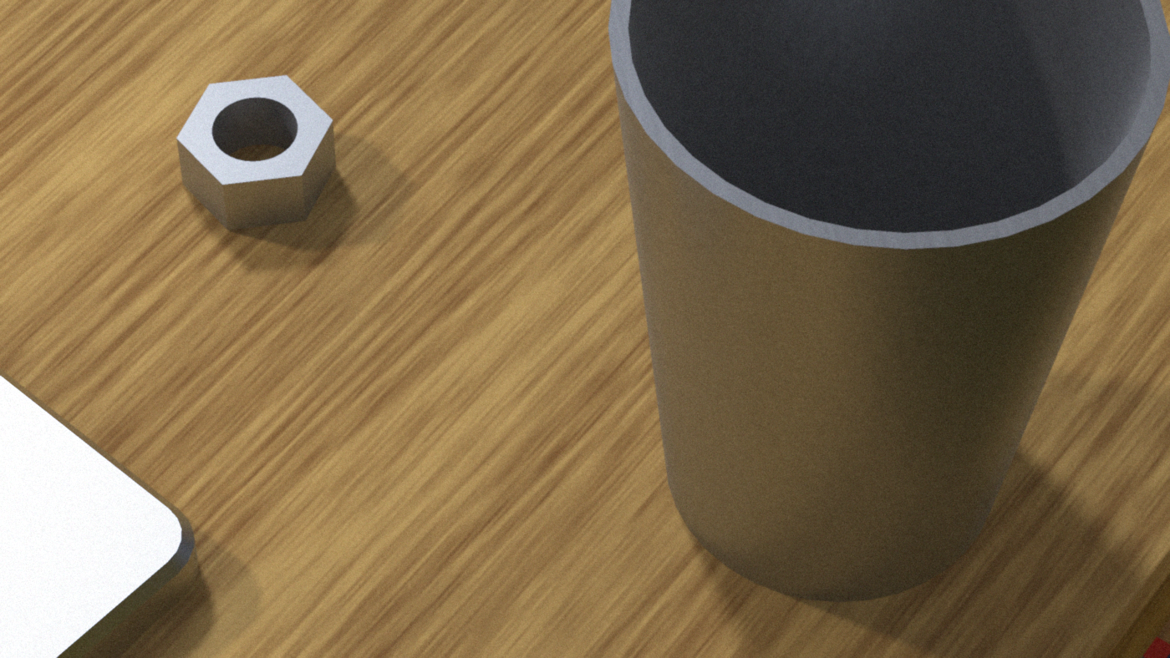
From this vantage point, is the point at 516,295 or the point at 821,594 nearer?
the point at 821,594

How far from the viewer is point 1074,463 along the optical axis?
0.555 metres

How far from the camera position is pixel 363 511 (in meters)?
0.547

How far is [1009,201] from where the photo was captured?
0.525m

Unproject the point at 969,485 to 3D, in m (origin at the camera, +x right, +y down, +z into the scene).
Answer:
(0.064, 0.026, 0.513)

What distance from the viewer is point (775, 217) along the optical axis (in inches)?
17.45

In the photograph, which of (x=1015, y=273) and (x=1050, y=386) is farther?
(x=1050, y=386)

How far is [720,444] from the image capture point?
0.506 metres

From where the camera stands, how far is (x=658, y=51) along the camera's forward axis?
49.1 centimetres

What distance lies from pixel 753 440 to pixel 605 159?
0.378 ft

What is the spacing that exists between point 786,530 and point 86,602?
11.8cm

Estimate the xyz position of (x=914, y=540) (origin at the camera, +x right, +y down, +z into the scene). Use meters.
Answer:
(0.056, 0.036, 0.521)

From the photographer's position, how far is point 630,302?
57.7 cm

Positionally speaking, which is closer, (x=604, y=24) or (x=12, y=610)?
(x=12, y=610)

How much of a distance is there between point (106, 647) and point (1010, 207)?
0.170 meters

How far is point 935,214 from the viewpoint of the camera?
0.540m

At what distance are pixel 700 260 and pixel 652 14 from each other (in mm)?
44
